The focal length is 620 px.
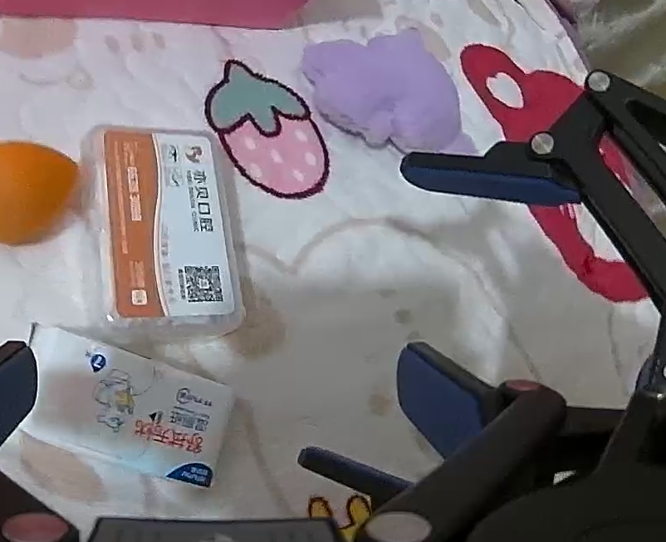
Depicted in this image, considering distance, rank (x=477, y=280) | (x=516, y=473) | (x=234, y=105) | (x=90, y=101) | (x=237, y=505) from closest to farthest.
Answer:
(x=516, y=473), (x=237, y=505), (x=90, y=101), (x=234, y=105), (x=477, y=280)

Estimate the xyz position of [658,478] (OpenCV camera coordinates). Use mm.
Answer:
(44, 28, 70)

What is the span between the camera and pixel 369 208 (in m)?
0.337

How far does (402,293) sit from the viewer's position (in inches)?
12.93

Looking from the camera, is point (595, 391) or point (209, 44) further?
point (595, 391)

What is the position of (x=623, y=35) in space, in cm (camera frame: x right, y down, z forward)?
(45.4, -33.2, 81.6)

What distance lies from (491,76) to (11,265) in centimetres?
36.2

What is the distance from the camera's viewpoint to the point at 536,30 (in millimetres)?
510

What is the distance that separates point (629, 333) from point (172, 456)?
362mm

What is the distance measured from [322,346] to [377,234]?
0.244ft

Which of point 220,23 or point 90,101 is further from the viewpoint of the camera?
point 220,23

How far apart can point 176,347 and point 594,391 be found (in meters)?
0.290

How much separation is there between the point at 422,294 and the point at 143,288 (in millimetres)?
162

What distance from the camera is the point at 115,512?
0.704 ft

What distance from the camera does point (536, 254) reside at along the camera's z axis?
0.403 m

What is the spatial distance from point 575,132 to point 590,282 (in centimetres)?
28.8

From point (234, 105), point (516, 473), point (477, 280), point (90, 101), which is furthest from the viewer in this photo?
point (477, 280)

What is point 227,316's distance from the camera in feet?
0.796

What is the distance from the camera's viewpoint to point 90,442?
0.679 feet

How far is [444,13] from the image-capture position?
43.9 centimetres

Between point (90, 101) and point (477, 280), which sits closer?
point (90, 101)

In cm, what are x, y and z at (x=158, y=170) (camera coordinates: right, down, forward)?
(-7.1, -4.1, 24.4)

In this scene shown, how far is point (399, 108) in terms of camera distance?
33.4cm
